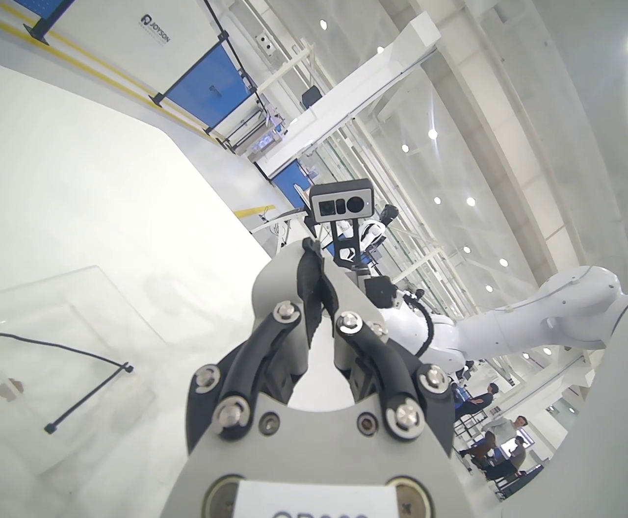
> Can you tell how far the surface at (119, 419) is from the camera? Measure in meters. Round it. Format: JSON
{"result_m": 0.16}
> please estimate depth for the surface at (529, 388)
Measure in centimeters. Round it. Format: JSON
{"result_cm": 459}
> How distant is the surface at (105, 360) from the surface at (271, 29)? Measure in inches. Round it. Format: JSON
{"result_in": 239}
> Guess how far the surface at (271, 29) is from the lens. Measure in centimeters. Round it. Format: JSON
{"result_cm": 422}
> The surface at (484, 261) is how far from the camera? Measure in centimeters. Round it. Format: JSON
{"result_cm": 553}
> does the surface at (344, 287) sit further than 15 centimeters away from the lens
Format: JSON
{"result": false}
